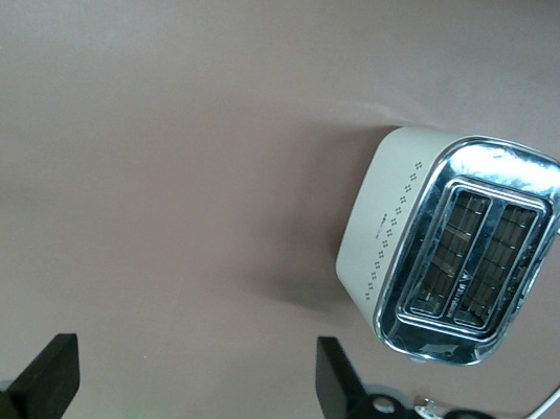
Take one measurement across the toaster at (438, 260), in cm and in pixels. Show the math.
Actual span ≈ 24.4 cm
Edge pixels: (402, 353), (488, 137)
Apparent span = √((488 − 402)² + (353 − 137)²) = 232 px
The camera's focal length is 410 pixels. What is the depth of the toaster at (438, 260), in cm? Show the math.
Depth = focal length × actual span ÷ apparent span = 410 × 24.4 ÷ 232 = 43.1 cm
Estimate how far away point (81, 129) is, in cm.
55.4
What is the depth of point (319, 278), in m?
0.613
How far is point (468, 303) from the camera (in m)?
0.446
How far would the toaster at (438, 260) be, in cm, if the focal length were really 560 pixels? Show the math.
Depth = focal length × actual span ÷ apparent span = 560 × 24.4 ÷ 232 = 58.9 cm
